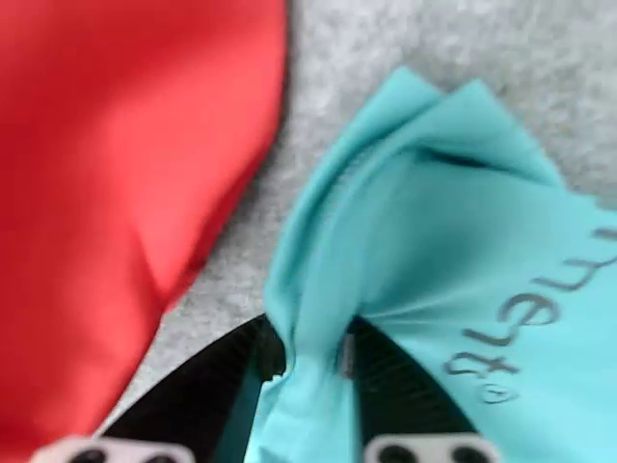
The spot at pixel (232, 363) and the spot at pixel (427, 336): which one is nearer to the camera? Comparing how far the spot at pixel (232, 363) and the spot at pixel (427, 336) are from the camera, the nearer is the spot at pixel (232, 363).
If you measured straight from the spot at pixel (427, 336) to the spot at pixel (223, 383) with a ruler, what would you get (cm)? The 3D distance between the spot at pixel (427, 336) and the spot at pixel (223, 383) comes to 6.7 cm.
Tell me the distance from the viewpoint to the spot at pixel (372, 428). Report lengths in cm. The spot at pixel (372, 428) sits 8.1 cm from the camera.
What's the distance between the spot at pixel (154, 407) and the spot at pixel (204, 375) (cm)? In the real scene, the spot at pixel (154, 407) and the spot at pixel (204, 375) are separated by 1.3 cm, point to point.
